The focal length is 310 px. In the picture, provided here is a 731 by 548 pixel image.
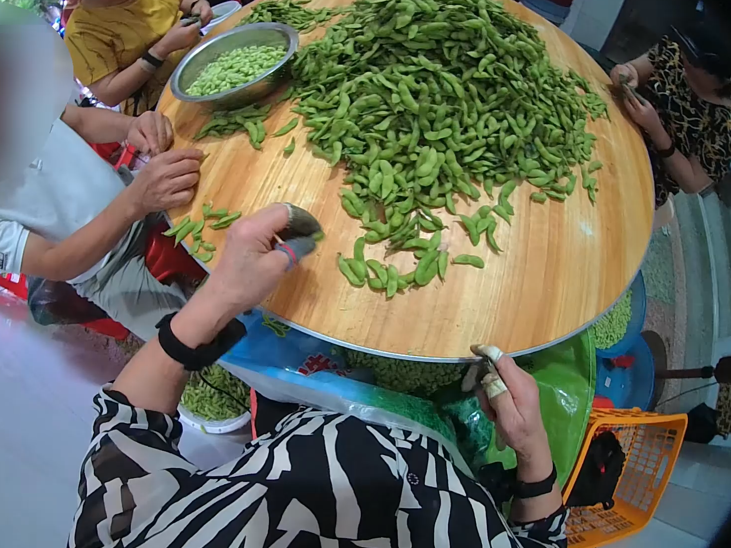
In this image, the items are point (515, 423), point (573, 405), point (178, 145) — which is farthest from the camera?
point (178, 145)

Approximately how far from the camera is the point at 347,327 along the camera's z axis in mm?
364

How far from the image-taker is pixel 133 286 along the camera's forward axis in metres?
0.579

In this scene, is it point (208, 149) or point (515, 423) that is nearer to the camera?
point (515, 423)

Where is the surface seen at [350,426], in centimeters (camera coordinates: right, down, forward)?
(-1.1, 14.1, 25.7)

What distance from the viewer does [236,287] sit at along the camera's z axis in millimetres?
250

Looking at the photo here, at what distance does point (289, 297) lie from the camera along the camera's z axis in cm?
37.2

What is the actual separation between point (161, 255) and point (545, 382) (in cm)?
98.2

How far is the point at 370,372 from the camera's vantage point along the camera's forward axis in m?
0.521

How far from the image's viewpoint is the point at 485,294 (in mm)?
373

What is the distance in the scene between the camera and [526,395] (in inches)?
10.55

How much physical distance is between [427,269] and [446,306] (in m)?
0.052

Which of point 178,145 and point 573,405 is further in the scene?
point 178,145

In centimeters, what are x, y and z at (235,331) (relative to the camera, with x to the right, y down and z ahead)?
(-14.9, 6.7, 32.4)

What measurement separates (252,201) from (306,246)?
6.51 inches

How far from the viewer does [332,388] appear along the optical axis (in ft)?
1.197

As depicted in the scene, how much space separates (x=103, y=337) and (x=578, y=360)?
1.802 m

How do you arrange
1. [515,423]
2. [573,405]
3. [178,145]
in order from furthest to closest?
[178,145] > [573,405] > [515,423]

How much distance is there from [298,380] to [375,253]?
0.192 m

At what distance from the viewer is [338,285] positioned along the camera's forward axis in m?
0.377

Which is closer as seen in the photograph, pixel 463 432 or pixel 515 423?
pixel 515 423

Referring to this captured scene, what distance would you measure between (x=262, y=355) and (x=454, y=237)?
35.0cm

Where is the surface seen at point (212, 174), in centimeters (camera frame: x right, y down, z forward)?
(-23.6, -15.9, 41.7)
